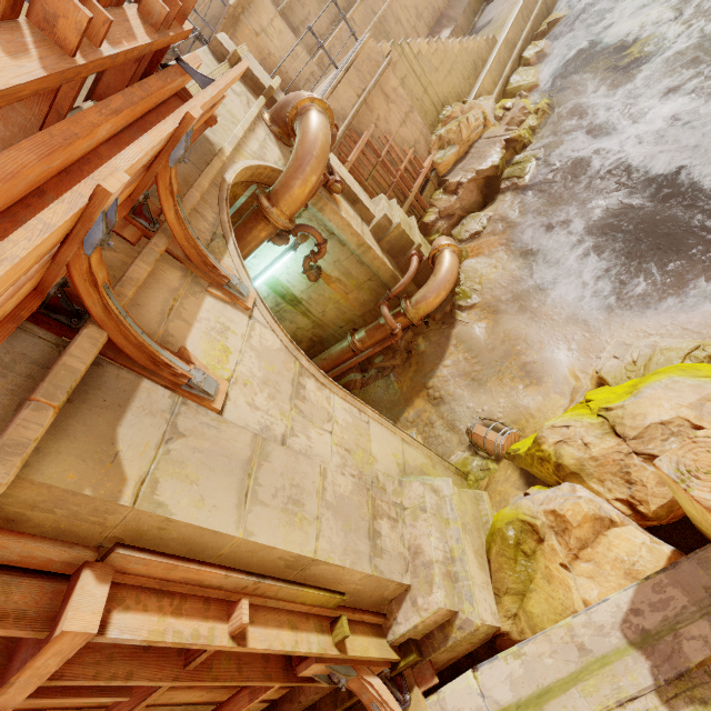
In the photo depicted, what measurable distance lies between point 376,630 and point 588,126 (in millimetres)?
12075

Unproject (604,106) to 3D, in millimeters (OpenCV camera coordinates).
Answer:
(6555, -6555, 9344)

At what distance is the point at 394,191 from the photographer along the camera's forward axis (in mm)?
9289

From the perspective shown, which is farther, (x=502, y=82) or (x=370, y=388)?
(x=502, y=82)

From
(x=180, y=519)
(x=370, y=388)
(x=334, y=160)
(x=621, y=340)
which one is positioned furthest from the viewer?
(x=370, y=388)

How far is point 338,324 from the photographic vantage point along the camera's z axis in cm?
866

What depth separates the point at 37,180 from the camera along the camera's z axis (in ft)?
6.43

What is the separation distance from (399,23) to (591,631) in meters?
17.2

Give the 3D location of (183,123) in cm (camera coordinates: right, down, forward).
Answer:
(-110, -148, 227)

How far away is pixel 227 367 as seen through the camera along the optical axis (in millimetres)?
2852

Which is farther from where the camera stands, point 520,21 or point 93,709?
point 520,21

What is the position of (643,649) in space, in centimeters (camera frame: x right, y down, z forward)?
(198, 202, 244)

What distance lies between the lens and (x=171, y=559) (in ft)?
6.14

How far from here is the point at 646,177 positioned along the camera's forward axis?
7.68 meters

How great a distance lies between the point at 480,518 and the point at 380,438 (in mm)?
1383

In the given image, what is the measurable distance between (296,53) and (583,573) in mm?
12763

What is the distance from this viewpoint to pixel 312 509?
2594 millimetres

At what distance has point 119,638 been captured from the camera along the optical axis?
65.7 inches

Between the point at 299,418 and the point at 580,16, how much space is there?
20.2 metres

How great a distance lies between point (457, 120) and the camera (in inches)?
404

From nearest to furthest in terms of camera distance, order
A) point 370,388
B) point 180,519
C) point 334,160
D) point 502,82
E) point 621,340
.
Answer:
point 180,519 < point 621,340 < point 334,160 < point 370,388 < point 502,82

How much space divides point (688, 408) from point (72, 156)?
573 cm

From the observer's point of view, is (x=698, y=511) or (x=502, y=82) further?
(x=502, y=82)
